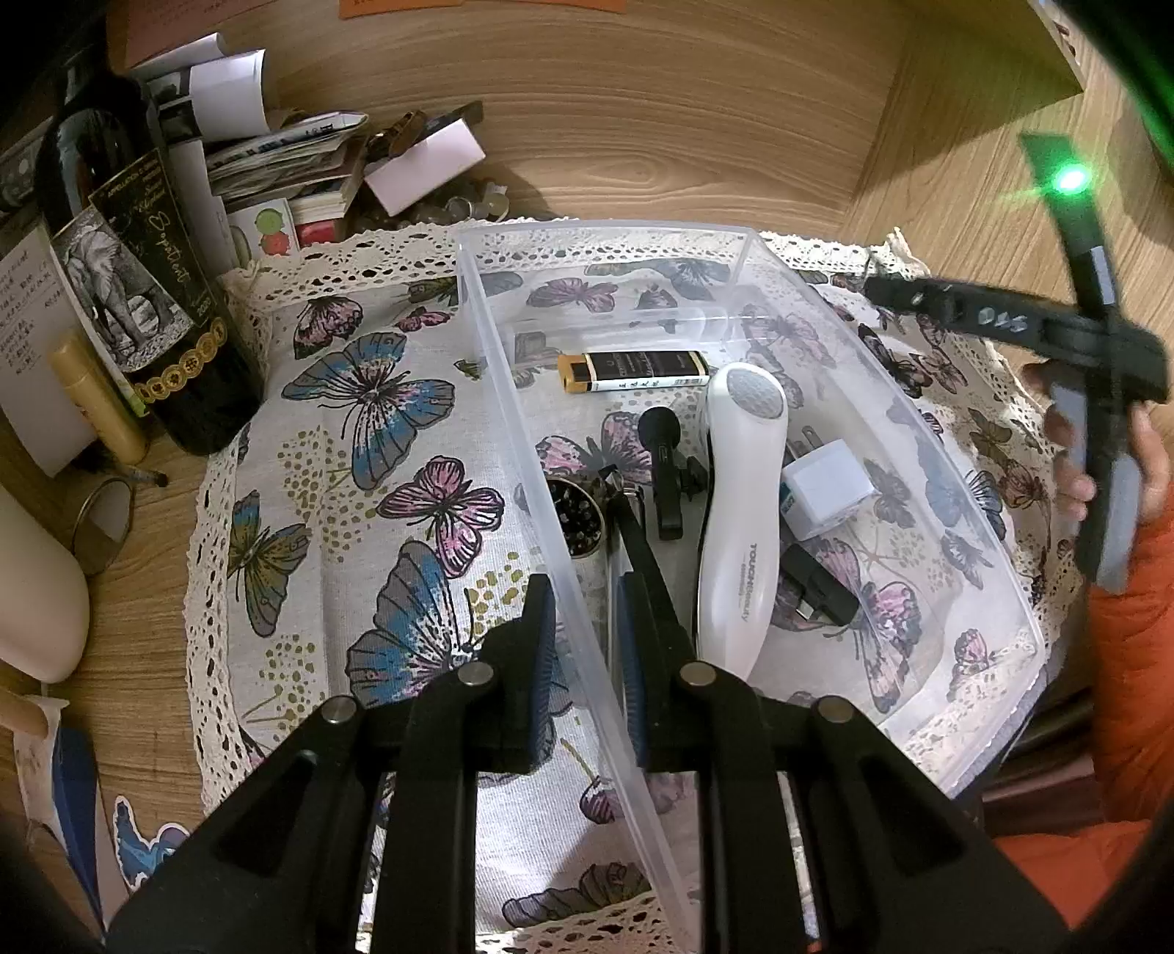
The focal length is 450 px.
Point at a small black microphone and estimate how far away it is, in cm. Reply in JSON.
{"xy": [665, 470], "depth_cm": 18.5}
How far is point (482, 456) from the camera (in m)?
0.19
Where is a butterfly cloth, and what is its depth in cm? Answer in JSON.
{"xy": [382, 470], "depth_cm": 18.4}
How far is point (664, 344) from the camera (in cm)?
25.0
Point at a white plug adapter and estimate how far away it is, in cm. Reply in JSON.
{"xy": [826, 492], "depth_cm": 16.9}
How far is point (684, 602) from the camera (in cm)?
16.8
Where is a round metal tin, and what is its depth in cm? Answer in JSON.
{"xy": [577, 514], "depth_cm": 17.6}
